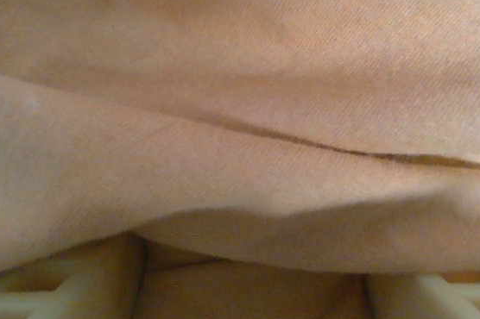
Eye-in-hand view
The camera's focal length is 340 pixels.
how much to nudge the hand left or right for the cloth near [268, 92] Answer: Relative to the jaws, the side-to-side position of the cloth is 0.4 centimeters right.
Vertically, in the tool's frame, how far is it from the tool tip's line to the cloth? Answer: To line the gripper up with the cloth in its own frame, it must move 4.4 centimeters up.
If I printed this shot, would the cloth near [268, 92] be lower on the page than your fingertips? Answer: No.
